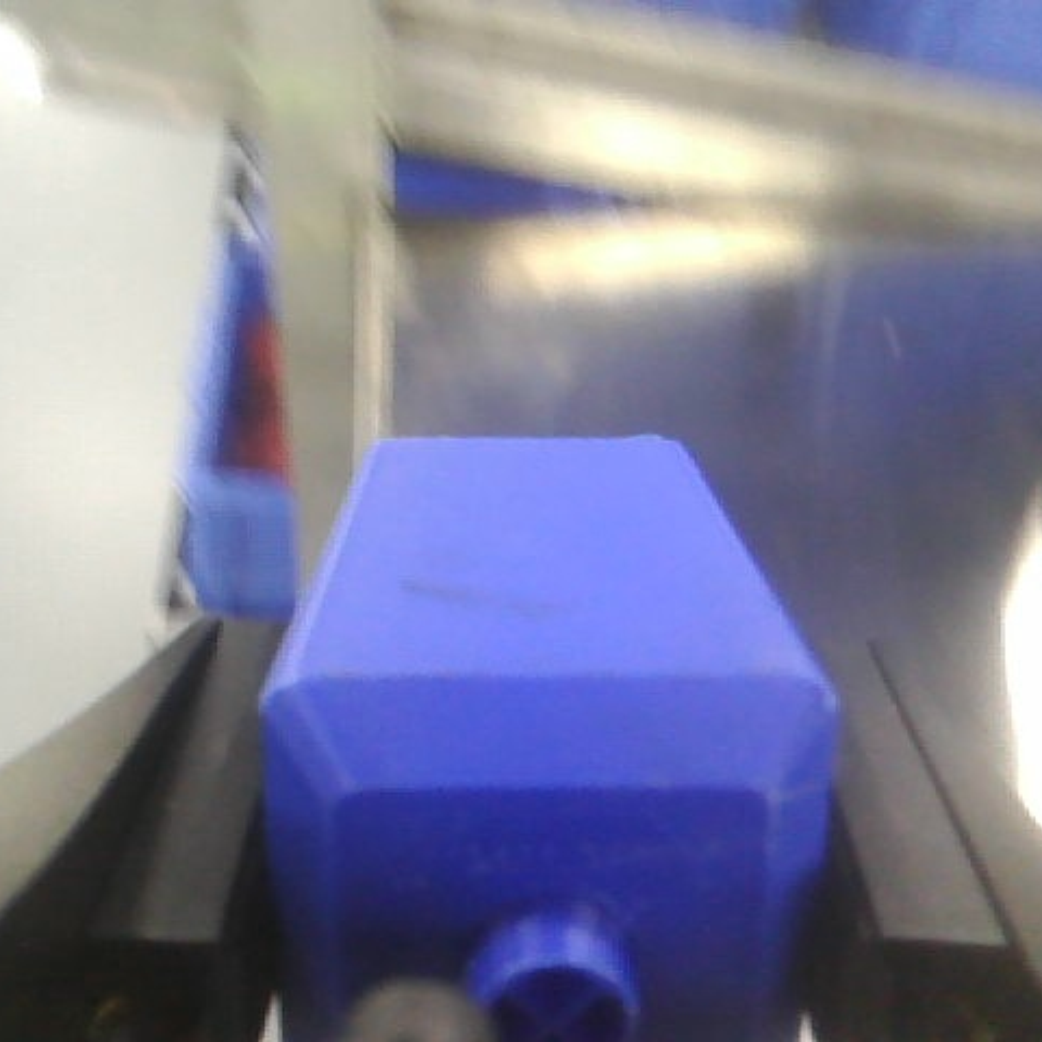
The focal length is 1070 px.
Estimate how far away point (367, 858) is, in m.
0.077
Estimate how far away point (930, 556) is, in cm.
40.6
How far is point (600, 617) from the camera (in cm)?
8.8
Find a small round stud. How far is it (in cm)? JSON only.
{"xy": [558, 956], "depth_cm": 7.5}
